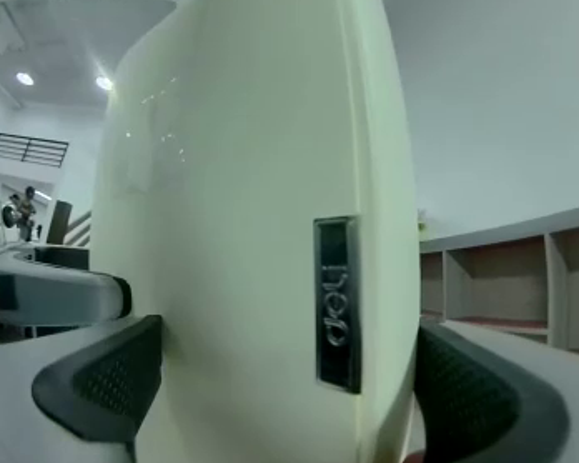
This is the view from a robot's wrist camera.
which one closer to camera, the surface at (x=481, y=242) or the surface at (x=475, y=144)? the surface at (x=481, y=242)
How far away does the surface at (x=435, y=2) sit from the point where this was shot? 0.848 meters
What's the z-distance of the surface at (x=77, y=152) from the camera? 2.359 meters
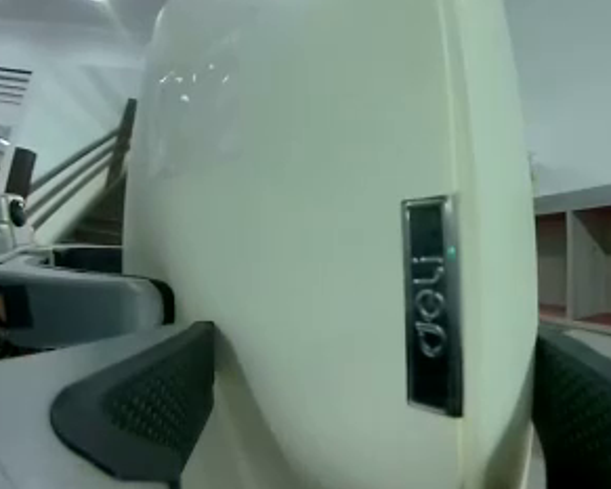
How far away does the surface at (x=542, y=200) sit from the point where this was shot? 0.644 meters
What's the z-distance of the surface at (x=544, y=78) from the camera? 0.613 meters
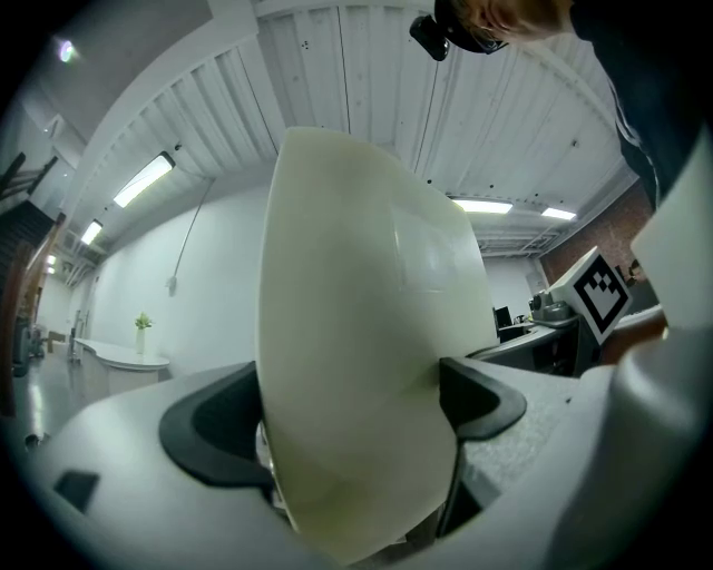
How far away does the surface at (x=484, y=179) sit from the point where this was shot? 1.871 meters
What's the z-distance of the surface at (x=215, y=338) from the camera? 0.833 meters
